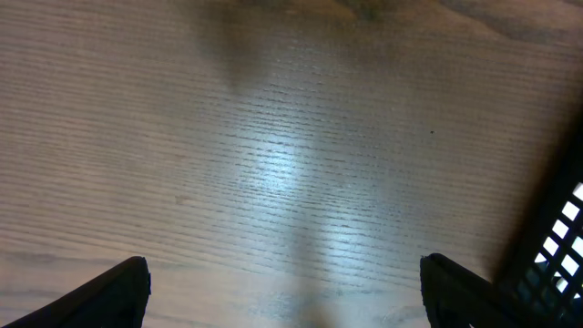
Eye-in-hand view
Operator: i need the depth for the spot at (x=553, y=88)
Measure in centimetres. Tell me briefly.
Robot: Approximately 15.8 centimetres.
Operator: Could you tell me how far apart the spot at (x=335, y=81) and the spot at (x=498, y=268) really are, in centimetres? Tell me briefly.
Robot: Estimated: 17.9 centimetres.
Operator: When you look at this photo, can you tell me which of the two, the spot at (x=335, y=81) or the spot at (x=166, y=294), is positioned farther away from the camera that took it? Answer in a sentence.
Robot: The spot at (x=166, y=294) is further.
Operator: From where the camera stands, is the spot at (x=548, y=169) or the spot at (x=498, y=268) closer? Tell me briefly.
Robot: the spot at (x=548, y=169)
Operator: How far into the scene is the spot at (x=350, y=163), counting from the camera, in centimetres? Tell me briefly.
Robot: Roughly 18.3 centimetres.
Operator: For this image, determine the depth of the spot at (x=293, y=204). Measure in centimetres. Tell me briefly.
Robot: About 19.7 centimetres.
